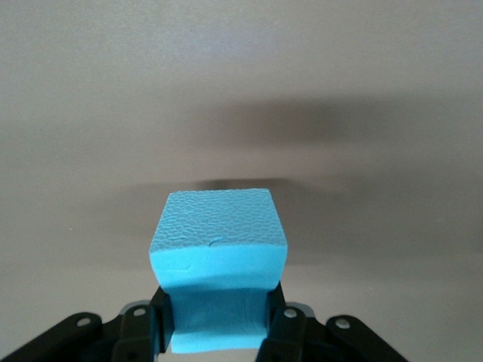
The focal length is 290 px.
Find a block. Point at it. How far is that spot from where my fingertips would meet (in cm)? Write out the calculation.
Where the fingertips would meet: pixel (224, 288), depth: about 16.4 cm
Block: pixel (219, 248), depth: about 12.2 cm
Ahead = object depth - fingertip depth = 12.2 - 16.4 = -4.2 cm
Right of the fingertips: about 0.1 cm
Down from the fingertips: about -3.2 cm
Straight-line distance = sqrt(ahead^2 + right^2 + down^2) = sqrt((-4.2)^2 + 0.1^2 + (-3.2)^2) = 5.3 cm
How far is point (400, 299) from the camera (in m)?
0.26
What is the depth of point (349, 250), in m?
0.24
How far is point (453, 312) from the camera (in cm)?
26.2
